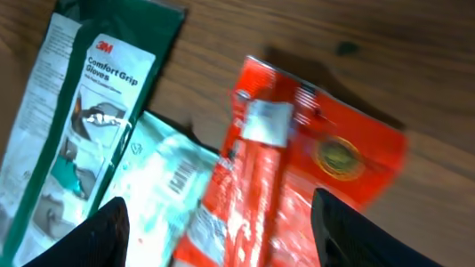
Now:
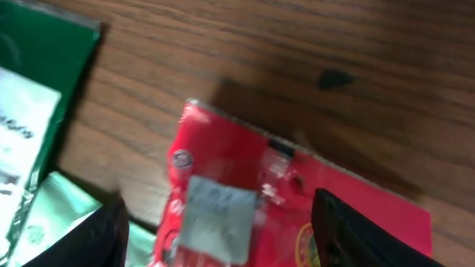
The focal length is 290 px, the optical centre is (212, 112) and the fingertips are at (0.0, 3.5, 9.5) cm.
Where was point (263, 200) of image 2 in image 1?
[295, 122]
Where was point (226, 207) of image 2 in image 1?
[274, 114]
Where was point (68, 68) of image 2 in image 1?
[161, 38]
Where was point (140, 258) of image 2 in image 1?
[207, 165]
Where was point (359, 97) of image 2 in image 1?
[364, 61]
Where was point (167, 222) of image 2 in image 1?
[231, 132]
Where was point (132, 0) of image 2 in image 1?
out of view
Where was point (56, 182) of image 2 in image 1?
[148, 117]
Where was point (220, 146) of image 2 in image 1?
[267, 86]
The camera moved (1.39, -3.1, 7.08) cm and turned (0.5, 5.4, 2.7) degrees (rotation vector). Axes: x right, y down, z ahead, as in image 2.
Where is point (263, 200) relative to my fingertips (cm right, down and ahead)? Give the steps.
In image 1: (295, 122)
Lens distortion: small
With the camera's turn undone = (295, 122) rotated by (-0.5, -5.4, -2.7) degrees = (267, 121)
Disparity in y = 121 - 200 = -79 px
Pixels from centre = 121 - 112 = 9 px
Depth = (focal length * move down - pixels from centre * move ahead) / disparity = (290 * (-3.1) - 9 * 7.08) / (-79) = (-899 - 63.72) / (-79) = -962.72 / (-79) = 12.2 cm
Right of the camera = (x - centre x) * depth / focal length = (263 - 212) * 12.2 / 290 = 2.1 cm
Down from the camera = (y - centre y) * depth / focal length = (200 - 112) * 12.2 / 290 = 3.7 cm
From the fingertips = (right, down, depth) - fingertips = (2.1, 3.7, 12.2) - (0.0, 3.5, 9.5) = (2.1, 0.2, 2.7) cm
If I closed now, would that point be between the fingertips? no
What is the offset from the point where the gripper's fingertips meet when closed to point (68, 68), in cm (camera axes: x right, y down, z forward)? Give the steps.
In image 1: (161, 38)
Lens distortion: small
With the camera's turn undone = (161, 38) rotated by (-0.5, -5.4, -2.7) degrees = (129, 42)
Disparity in x = 129 - 68 = 61 px
Pixels from centre = 129 - 212 = -83 px
Depth = (focal length * move right - pixels from centre * move ahead) / disparity = (290 * 1.39 - (-83) * 7.08) / 61 = (403.1 - (-587.64)) / 61 = 990.74 / 61 = 16.2 cm
Right of the camera = (x - centre x) * depth / focal length = (68 - 212) * 16.2 / 290 = -8.0 cm
Down from the camera = (y - centre y) * depth / focal length = (68 - 112) * 16.2 / 290 = -2.5 cm
From the fingertips = (right, down, depth) - fingertips = (-8.0, -2.5, 16.2) - (0.0, 3.5, 9.5) = (-8.0, -6.0, 6.7) cm
If I closed now, would that point be between the fingertips? no
